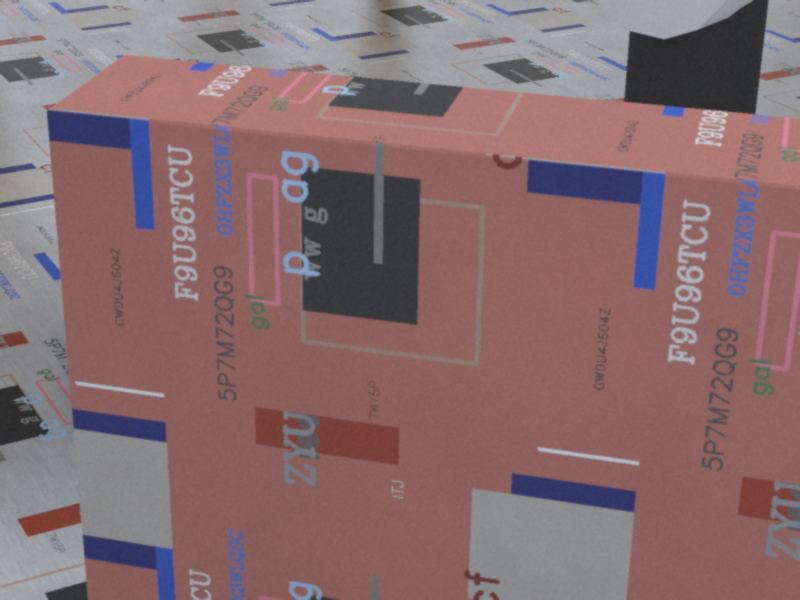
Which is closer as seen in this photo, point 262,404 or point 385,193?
point 385,193

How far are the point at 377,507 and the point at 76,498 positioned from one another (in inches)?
7.84

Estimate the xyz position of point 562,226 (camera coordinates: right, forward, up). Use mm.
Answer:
(46, 456, 21)

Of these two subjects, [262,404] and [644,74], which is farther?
[644,74]

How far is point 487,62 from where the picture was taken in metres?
1.208

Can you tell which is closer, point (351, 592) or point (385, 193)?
point (385, 193)

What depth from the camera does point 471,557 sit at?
0.511 meters

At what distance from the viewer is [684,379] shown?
0.466m

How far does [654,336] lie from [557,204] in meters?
0.048

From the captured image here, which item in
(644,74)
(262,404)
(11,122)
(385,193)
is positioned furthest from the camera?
(11,122)

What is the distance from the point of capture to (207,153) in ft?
1.556

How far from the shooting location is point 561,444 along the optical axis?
48.6 cm

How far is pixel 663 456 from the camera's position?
47.9cm

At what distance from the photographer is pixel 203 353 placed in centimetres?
50.4

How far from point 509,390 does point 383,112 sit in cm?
9.1

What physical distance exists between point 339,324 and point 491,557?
90 mm

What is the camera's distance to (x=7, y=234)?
90.8cm

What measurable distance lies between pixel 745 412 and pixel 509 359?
70mm

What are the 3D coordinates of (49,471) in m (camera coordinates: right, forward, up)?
(-0.148, 0.684, -0.073)

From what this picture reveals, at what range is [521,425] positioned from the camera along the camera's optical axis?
0.486 m

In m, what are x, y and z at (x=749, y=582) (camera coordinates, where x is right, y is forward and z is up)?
(0.106, 0.490, -0.086)

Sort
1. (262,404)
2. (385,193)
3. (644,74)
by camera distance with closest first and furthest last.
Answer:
(385,193), (262,404), (644,74)

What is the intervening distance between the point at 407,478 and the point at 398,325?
0.174 feet
